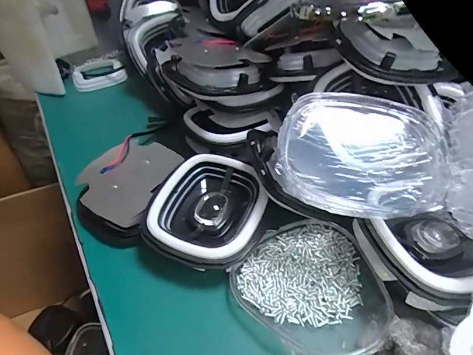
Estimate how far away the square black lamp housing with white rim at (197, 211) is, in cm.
37.3
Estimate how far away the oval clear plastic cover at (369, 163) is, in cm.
31.7
